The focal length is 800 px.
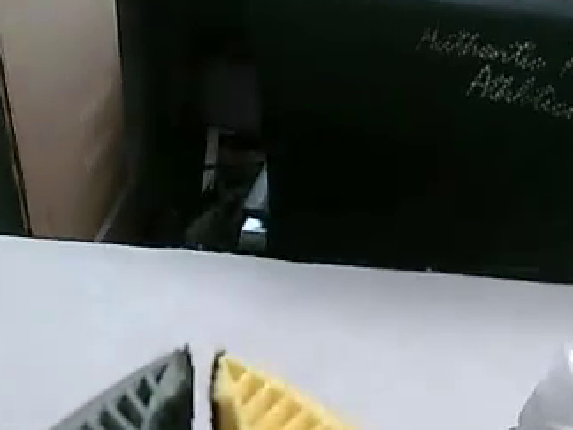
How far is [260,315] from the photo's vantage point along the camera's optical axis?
0.527 metres

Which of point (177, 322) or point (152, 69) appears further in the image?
point (152, 69)

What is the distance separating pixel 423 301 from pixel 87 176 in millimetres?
1139

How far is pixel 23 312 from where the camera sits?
0.523 meters

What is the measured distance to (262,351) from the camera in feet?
1.624

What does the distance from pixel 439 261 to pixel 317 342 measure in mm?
282

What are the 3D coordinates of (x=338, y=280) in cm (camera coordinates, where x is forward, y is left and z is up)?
(56.3, -3.7, -4.6)

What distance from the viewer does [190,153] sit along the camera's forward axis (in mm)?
2178

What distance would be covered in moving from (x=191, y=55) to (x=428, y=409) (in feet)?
5.604

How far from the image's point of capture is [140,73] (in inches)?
73.21

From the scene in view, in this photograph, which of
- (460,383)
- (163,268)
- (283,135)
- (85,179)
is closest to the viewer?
(460,383)

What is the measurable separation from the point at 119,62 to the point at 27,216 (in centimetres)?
48.9

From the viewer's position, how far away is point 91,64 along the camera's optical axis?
60.53 inches

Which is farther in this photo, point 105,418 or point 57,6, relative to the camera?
point 57,6

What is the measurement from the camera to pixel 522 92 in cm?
61.0

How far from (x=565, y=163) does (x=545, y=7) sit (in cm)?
15.5

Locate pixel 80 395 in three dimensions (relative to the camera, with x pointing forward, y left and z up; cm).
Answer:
(45.6, 11.8, -10.3)

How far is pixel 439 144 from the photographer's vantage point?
668mm

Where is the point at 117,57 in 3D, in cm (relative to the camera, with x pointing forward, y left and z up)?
(167.7, 35.9, 33.4)

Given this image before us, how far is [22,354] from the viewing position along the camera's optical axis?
48.6 centimetres

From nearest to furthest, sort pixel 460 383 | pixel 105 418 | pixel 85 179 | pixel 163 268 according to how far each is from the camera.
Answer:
pixel 105 418 < pixel 460 383 < pixel 163 268 < pixel 85 179

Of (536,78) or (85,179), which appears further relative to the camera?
(85,179)

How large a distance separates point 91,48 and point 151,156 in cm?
49.3
